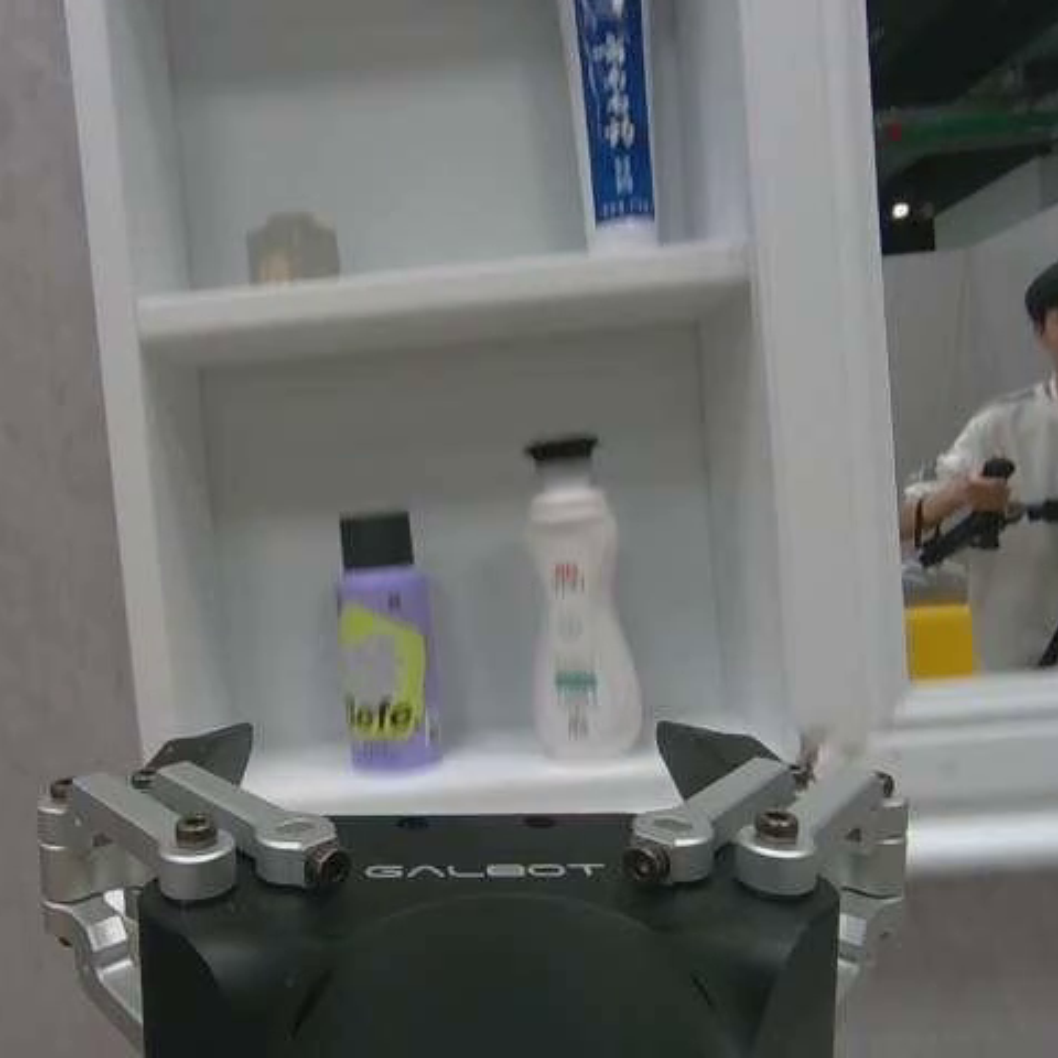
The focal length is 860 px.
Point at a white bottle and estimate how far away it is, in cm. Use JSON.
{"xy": [583, 627], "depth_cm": 35.5}
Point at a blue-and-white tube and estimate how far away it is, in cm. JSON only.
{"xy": [611, 115], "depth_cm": 39.0}
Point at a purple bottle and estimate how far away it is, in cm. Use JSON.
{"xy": [384, 673], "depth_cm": 36.8}
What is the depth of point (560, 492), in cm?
36.1
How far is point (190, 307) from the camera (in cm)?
37.0
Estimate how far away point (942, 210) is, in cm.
36.5
